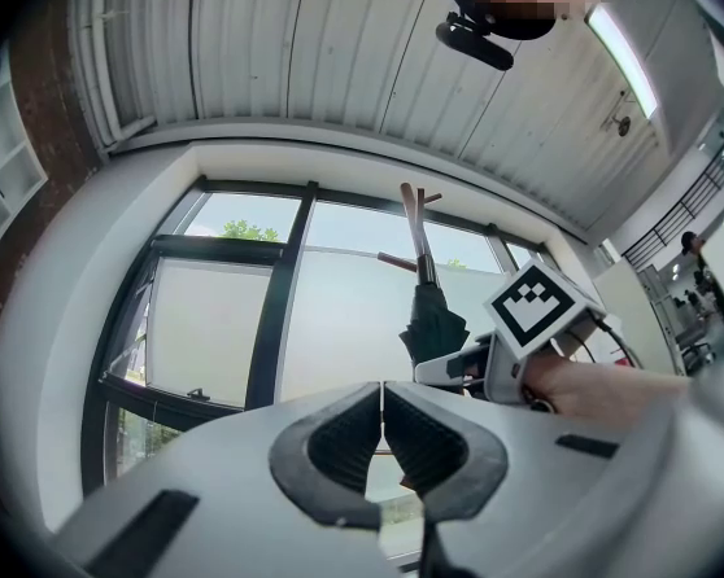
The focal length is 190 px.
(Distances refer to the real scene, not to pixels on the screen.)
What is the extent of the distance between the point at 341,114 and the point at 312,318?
4.817 feet

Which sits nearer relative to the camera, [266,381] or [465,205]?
[266,381]

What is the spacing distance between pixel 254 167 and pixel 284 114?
1.551 ft

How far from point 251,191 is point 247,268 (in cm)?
73.7

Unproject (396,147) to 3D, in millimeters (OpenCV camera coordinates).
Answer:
(235, -1037, 1215)

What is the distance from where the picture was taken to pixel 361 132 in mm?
1206

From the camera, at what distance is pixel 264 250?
3.265 feet

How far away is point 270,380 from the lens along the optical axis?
0.689 meters

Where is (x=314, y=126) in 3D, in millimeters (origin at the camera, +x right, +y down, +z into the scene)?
(-359, -1155, 1137)

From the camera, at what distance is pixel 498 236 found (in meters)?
1.542

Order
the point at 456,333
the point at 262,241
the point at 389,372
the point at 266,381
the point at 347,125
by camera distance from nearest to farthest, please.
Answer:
1. the point at 456,333
2. the point at 266,381
3. the point at 389,372
4. the point at 262,241
5. the point at 347,125

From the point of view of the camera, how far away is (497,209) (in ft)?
4.839

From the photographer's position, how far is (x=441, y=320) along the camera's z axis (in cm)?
25.6

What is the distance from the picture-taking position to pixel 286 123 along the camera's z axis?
1.098 m

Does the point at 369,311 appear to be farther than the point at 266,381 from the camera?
Yes

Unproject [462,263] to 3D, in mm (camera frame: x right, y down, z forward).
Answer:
(786, -197, 1407)

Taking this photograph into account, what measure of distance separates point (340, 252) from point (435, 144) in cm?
121.7

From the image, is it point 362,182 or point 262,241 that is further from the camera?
point 362,182

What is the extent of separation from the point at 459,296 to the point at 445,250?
43.5 centimetres

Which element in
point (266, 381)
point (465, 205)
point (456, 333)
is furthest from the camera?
point (465, 205)

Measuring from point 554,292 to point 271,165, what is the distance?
1672mm

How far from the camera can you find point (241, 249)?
3.252 feet

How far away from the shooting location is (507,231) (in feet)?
5.569
